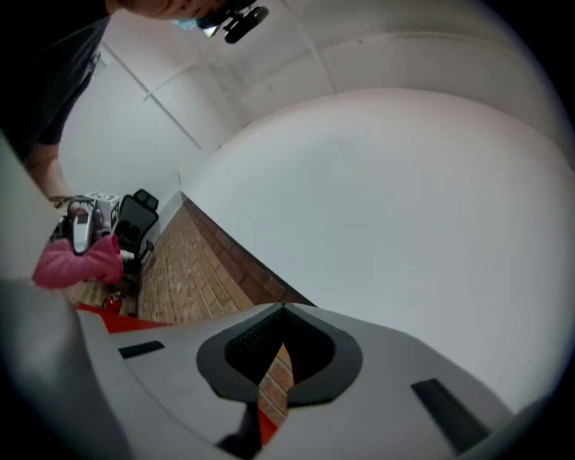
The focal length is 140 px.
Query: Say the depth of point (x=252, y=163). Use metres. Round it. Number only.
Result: 0.71
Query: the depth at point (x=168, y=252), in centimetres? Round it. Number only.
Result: 108
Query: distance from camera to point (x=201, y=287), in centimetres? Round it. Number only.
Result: 59
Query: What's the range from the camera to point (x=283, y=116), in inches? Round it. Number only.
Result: 47
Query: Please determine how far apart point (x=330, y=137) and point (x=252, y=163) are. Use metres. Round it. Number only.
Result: 0.44
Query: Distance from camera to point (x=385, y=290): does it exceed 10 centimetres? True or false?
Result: True
